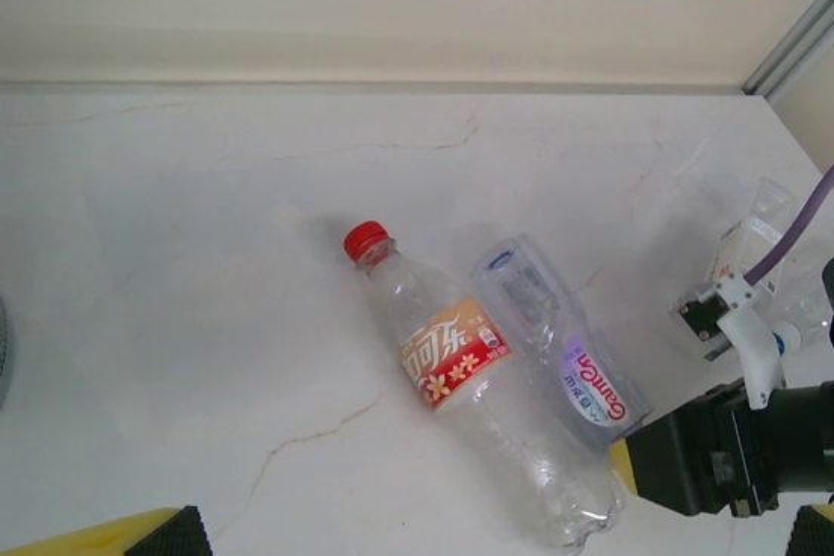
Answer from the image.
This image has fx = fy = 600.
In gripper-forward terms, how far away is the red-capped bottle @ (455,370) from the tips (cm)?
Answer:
23.0
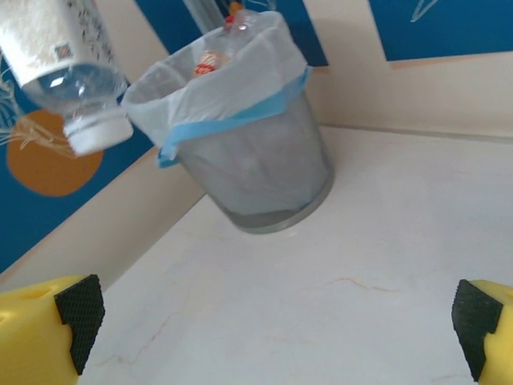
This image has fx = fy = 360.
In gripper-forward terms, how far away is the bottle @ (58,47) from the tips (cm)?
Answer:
14.2
